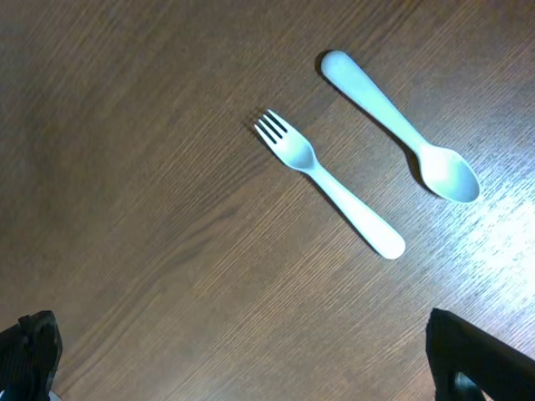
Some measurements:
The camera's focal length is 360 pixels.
Which sideways direction, left or right, would bring the gripper nearer to the white spoon seen at x=449, y=176 as the camera sees it?
(a) left (b) right
Answer:
(b) right
If only the white fork seen at x=290, y=146 can be moved, which way, left or right, should it go in the camera image to line up with the gripper?
(a) left (b) right
Answer:
(a) left
Measuring how far the white spoon seen at x=449, y=176 is from the white fork seen at x=290, y=146, with the tape's end hooked on the white fork seen at x=290, y=146, which way does the tape run across the photo: left or right?
(a) left (b) right
Answer:
(b) right
